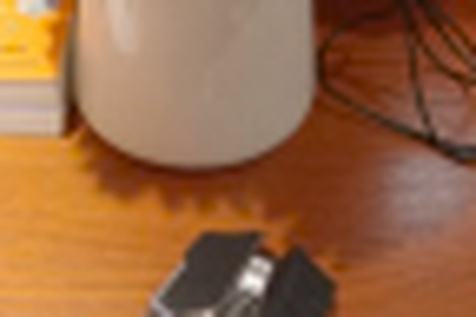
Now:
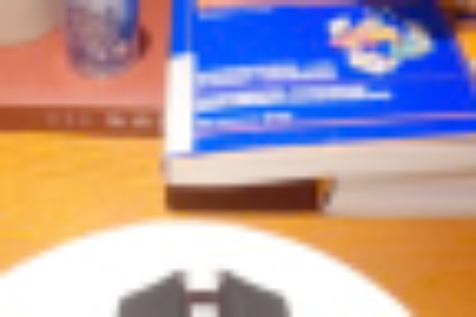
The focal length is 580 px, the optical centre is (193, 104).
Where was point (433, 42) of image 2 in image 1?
out of view
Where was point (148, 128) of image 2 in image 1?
out of view
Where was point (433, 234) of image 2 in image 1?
out of view
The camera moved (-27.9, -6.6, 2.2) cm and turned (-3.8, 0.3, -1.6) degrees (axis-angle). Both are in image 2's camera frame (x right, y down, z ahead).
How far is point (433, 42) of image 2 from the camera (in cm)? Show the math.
Match in image 1: out of view, so can't triangulate
Estimated depth: about 27.4 cm
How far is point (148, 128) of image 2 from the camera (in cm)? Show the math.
Match in image 1: out of view, so can't triangulate
Estimated depth: about 30.1 cm
